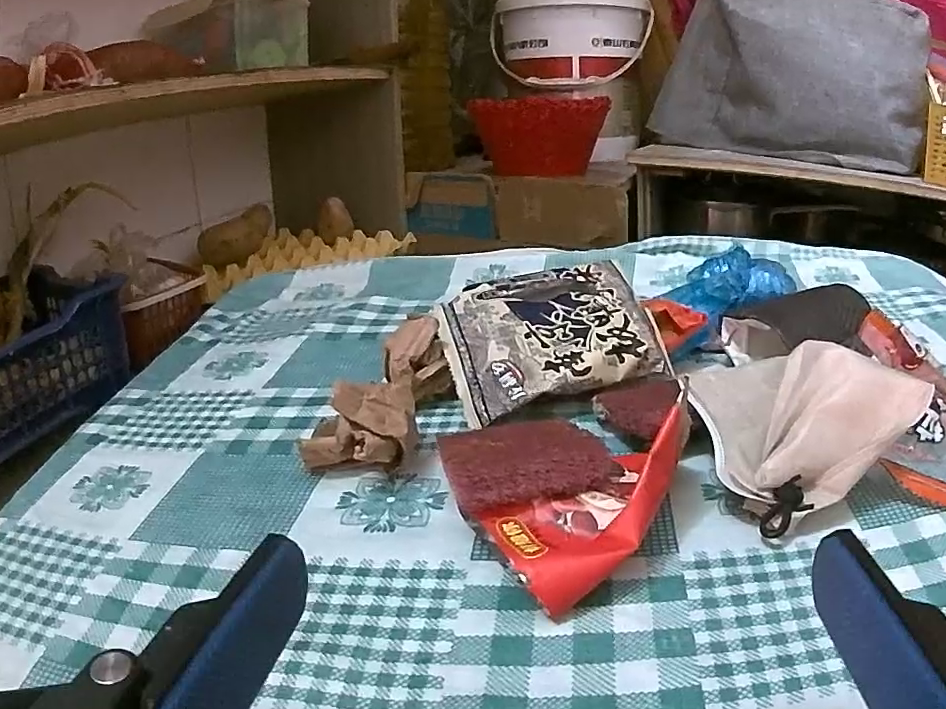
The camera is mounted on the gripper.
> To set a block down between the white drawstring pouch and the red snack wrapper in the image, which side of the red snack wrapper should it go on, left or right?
right
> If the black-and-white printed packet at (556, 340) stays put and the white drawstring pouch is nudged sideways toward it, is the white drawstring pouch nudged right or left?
left
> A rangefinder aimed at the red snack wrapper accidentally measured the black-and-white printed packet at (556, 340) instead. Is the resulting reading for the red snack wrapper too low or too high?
too high
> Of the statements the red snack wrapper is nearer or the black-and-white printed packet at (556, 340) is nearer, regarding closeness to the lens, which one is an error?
the black-and-white printed packet is nearer
